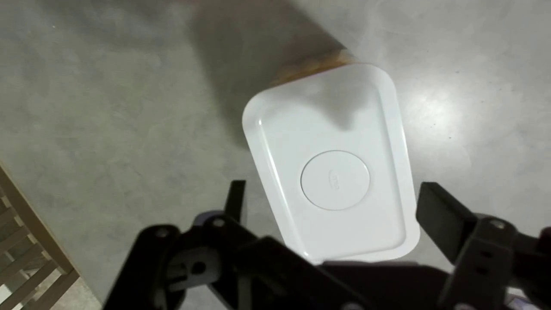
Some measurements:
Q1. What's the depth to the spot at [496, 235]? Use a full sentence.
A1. The range from the camera to the spot at [496, 235] is 10.9 centimetres.

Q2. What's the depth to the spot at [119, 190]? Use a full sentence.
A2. The range from the camera to the spot at [119, 190] is 46.5 centimetres.

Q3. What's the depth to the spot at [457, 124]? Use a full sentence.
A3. The range from the camera to the spot at [457, 124] is 36.9 centimetres.

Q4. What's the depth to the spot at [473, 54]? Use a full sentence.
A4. The range from the camera to the spot at [473, 54] is 33.6 centimetres.

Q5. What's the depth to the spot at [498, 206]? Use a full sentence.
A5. The range from the camera to the spot at [498, 206] is 40.6 centimetres.

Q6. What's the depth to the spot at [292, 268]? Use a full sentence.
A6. The range from the camera to the spot at [292, 268] is 8.5 centimetres.

